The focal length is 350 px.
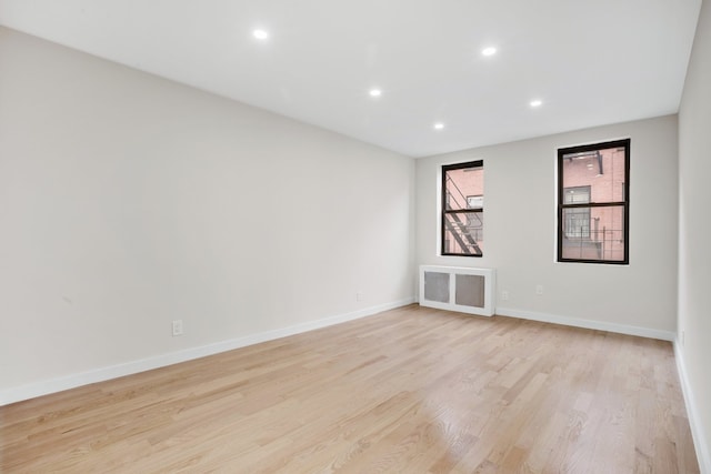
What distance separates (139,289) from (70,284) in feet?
1.47

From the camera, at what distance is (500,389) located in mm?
2592

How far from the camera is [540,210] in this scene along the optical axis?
4.69 meters

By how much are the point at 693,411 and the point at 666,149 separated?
9.87 ft

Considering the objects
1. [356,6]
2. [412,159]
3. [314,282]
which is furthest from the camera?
[412,159]

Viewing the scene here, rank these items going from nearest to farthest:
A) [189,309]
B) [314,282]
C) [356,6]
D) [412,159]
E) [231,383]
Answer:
[356,6], [231,383], [189,309], [314,282], [412,159]

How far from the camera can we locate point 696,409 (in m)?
2.04

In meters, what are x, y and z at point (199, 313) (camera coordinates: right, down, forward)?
(-1.45, 0.71, 3.22)

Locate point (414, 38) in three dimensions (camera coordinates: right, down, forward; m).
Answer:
(0.41, -1.37, 2.39)

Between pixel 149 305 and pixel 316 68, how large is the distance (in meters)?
2.41

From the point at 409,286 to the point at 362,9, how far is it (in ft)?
14.7

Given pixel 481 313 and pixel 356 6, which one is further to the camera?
pixel 481 313

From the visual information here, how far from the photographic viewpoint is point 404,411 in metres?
2.25

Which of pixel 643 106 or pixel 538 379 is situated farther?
pixel 643 106

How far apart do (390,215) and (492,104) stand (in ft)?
7.66

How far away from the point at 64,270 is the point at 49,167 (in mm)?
744

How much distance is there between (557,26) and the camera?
2225mm

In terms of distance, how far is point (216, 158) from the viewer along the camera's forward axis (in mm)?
3348

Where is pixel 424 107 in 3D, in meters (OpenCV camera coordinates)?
(0.73, -1.37, 3.65)

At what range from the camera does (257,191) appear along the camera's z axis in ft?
12.1

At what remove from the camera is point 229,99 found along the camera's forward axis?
345cm

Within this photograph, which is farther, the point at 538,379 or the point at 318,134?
the point at 318,134

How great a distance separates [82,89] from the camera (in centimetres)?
259
